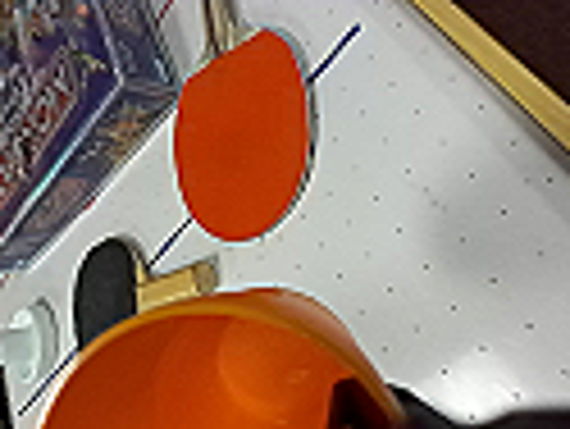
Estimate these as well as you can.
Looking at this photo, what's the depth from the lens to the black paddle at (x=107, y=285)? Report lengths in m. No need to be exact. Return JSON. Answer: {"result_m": 0.45}
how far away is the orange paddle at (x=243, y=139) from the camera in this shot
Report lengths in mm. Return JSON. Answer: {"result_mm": 321}
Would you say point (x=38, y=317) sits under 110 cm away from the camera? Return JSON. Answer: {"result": true}
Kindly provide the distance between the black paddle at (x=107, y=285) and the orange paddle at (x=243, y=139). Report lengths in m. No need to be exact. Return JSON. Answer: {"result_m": 0.24}
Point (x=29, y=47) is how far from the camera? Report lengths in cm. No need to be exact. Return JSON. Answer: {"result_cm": 46}
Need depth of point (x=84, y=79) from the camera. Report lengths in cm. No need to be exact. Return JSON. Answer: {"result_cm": 38}
